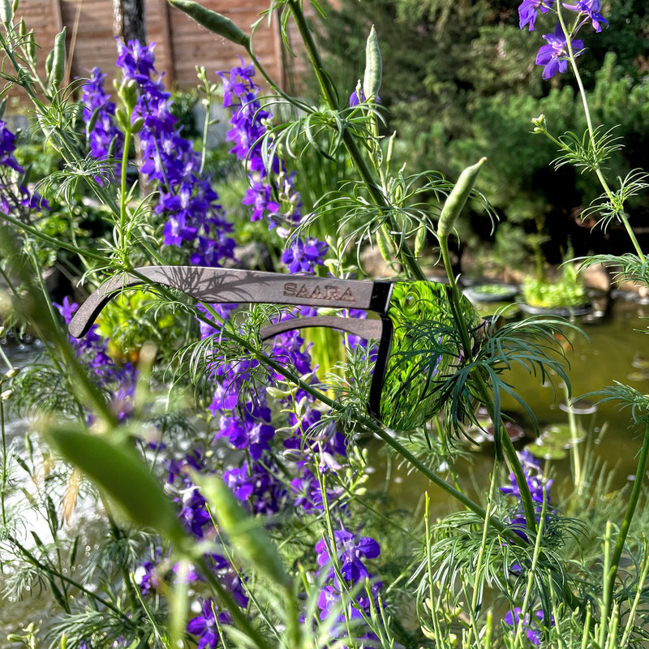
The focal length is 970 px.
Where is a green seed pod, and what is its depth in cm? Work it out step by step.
Pixel: (119, 479)
Opposite edges: (61, 427), (182, 534)
Size in pixels = √((182 - 61)² + (534 - 427)²) = 162 px
Actual size ≈ 2.6 cm
Distance from the camera = focal length · actual size / size in pixels = 970 · 2.6 / 162 = 15.6 cm
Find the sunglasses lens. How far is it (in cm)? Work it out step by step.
Pixel: (420, 353)
Opposite edges: (404, 429), (435, 283)
Size in pixels = √((435 - 404)² + (429 - 283)²) = 149 px
Actual size ≈ 5.2 cm
Distance from the camera = focal length · actual size / size in pixels = 970 · 5.2 / 149 = 33.9 cm
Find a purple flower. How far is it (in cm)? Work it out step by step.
Pixel: (175, 167)
Opposite edges: (128, 44), (212, 264)
Size in pixels = √((212 - 128)² + (264 - 44)²) = 235 px
Actual size ≈ 14.0 cm
Distance from the camera = focal length · actual size / size in pixels = 970 · 14.0 / 235 = 57.8 cm
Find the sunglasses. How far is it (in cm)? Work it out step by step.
Pixel: (396, 328)
Opposite edges: (110, 279), (470, 357)
Size in pixels = √((470 - 110)² + (357 - 279)²) = 368 px
Actual size ≈ 12.5 cm
Distance from the camera = focal length · actual size / size in pixels = 970 · 12.5 / 368 = 32.9 cm
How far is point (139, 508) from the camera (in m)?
0.159
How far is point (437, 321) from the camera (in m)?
0.338
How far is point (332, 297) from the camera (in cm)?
29.1
